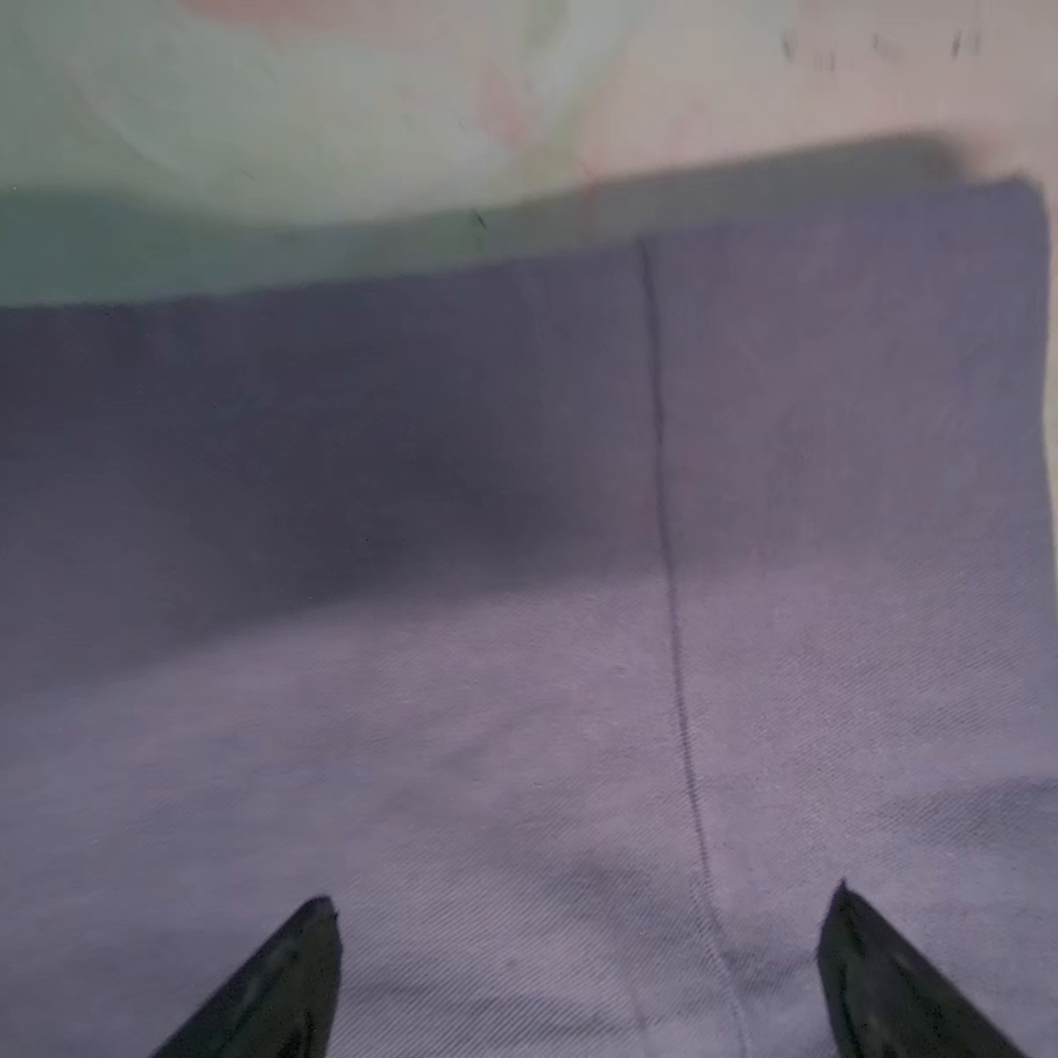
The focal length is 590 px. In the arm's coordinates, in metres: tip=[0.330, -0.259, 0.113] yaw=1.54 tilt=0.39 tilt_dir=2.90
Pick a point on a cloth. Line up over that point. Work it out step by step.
Cloth: at (626, 729)
Where the gripper would land: (564, 733)
Gap right in the picture ≈ 0.017 m
Gap up in the picture ≈ 0.001 m
Picture right, in the arm's axes = (cos(yaw), sin(yaw)) = (cos(1.54), sin(1.54)) = (0.031, 1.000)
Picture up, in the arm's axes = (-sin(yaw), cos(yaw)) = (-1.000, 0.031)
Move = gap right × picture right + gap up × picture up = 0.017 × (0.031, 1.000) + 0.001 × (-1.000, 0.031) = (0.000, 0.017) m
Goal = tip + move = (0.330, -0.259) + (0.000, 0.017) = (0.330, -0.242) m
Length of the move = √(0.000² + 0.017²) = 0.017 m
Lined up already (within 0.02 m)? 0.017 < 0.02, so yes
